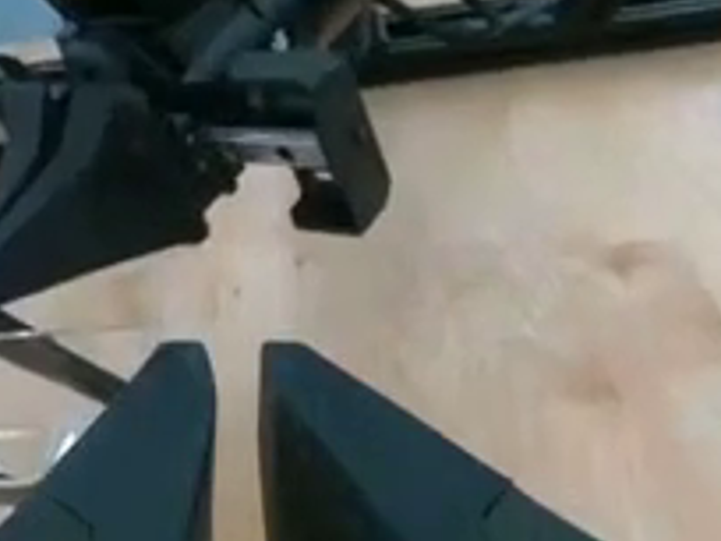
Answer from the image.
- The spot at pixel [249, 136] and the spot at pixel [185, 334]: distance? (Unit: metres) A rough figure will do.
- The Euclidean distance from the spot at pixel [249, 136] to the spot at pixel [185, 334] measures 0.15 metres.
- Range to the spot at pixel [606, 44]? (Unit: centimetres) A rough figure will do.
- The distance from the camera to the spot at pixel [606, 44] is 66 centimetres.
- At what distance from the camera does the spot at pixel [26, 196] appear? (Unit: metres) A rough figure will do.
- The depth of the spot at pixel [26, 196] is 0.33 metres.
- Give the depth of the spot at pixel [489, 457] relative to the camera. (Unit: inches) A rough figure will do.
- The camera is separated from the spot at pixel [489, 457] by 15 inches.
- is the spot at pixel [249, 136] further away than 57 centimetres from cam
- Nope
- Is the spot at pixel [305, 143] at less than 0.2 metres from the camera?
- Nope
